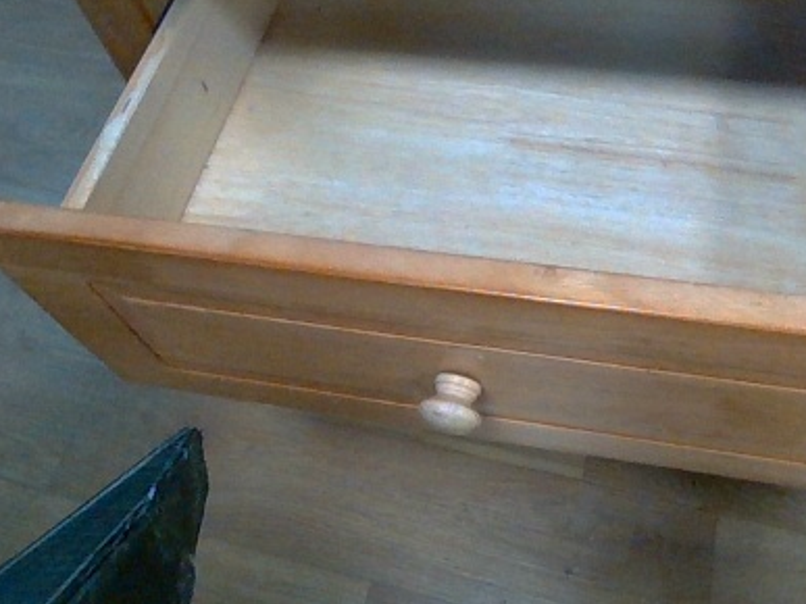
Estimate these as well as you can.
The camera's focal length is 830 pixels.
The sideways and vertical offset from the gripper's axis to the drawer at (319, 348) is 7 centimetres left and 13 centimetres down.
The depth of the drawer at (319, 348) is 33 centimetres.
